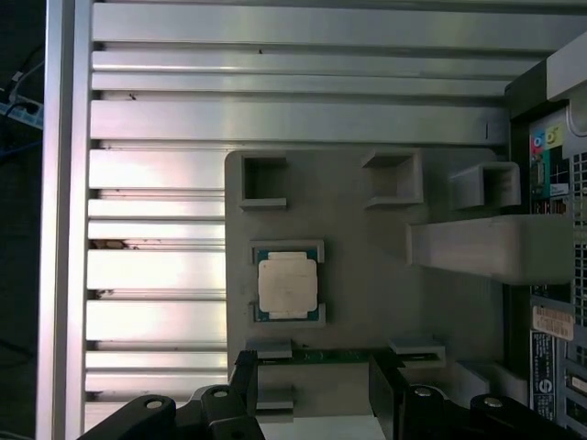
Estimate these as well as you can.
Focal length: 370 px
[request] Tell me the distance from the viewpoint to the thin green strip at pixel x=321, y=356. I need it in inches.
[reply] 10.5 in.
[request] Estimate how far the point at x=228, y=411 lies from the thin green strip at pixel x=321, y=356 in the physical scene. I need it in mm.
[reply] 177 mm.
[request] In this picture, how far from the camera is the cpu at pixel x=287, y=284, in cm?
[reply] 26.5 cm.
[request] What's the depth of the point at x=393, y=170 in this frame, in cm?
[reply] 28.3 cm.
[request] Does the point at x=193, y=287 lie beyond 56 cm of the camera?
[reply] No.
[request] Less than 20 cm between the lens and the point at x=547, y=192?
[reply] No.
